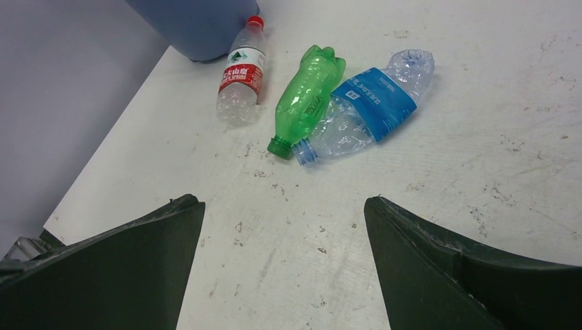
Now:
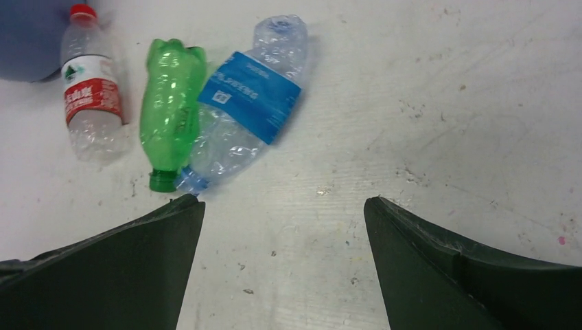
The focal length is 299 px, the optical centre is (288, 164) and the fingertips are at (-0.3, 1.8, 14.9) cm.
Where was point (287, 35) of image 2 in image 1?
[418, 64]
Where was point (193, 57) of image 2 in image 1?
[336, 65]
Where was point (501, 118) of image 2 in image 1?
out of view
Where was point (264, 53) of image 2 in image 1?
[396, 73]
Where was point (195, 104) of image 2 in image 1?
[327, 97]
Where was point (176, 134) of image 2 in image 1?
[305, 113]
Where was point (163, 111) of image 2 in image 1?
[302, 94]
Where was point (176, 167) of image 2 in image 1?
[291, 140]
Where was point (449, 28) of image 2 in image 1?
[562, 91]
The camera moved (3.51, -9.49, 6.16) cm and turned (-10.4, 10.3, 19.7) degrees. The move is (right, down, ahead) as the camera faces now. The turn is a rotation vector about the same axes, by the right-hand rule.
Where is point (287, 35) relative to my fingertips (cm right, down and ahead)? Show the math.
In image 1: (418, 64)
Lens distortion: small
Without the rotation = (418, 64) rotated by (10.4, -10.3, -19.7) degrees = (316, -25)
Parallax in y = -25 - 35 = -60 px
Pixels from centre = -25 - 164 = -189 px
Depth = (focal length × move down - pixels from centre × move ahead) / parallax = (299 × (-9.49) - (-189) × 6.16) / (-60) = (-2837.51 - (-1164.24)) / (-60) = -1673.27 / (-60) = 27.9 cm
Right of the camera = (x - centre x) × depth / focal length = (287 - 288) × 27.9 / 299 = -0.1 cm
Down from the camera = (y - centre y) × depth / focal length = (35 - 164) × 27.9 / 299 = -12.0 cm
From the fingertips = (right, down, depth) - fingertips = (-0.1, -12.0, 27.9) - (-0.3, 1.8, 14.9) = (0.2, -13.8, 13.0) cm
Between the fingers? no
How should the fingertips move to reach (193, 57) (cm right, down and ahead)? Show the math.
In image 1: (336, 65)
Lens distortion: small
Without the rotation = (336, 65) rotated by (10.4, -10.3, -19.7) degrees = (236, -1)
Parallax in y = -1 - 57 = -58 px
Pixels from centre = -1 - 164 = -165 px
Depth = (focal length × move down - pixels from centre × move ahead) / parallax = (299 × (-9.49) - (-165) × 6.16) / (-58) = (-2837.51 - (-1016.4)) / (-58) = -1821.11 / (-58) = 31.4 cm
Right of the camera = (x - centre x) × depth / focal length = (193 - 288) × 31.4 / 299 = -10.0 cm
Down from the camera = (y - centre y) × depth / focal length = (57 - 164) × 31.4 / 299 = -11.2 cm
From the fingertips = (right, down, depth) - fingertips = (-10.0, -11.2, 31.4) - (-0.3, 1.8, 14.9) = (-9.7, -13.0, 16.5) cm
Between the fingers? no
